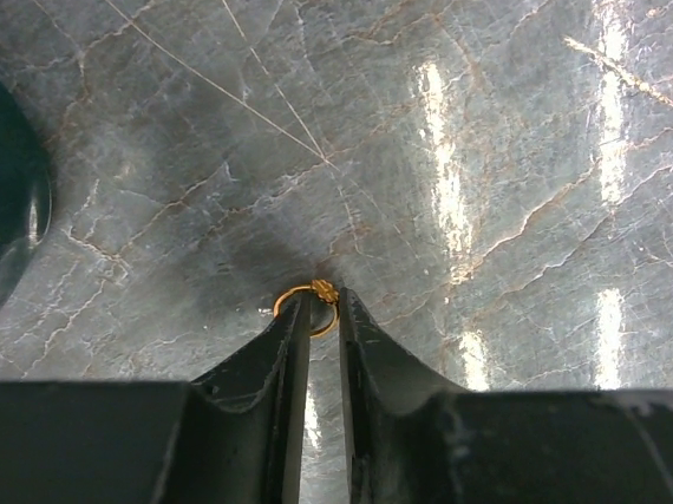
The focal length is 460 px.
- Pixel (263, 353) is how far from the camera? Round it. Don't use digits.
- Ten centimetres
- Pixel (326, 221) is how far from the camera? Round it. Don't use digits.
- Fourteen centimetres
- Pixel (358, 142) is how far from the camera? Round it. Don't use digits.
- Thirteen centimetres
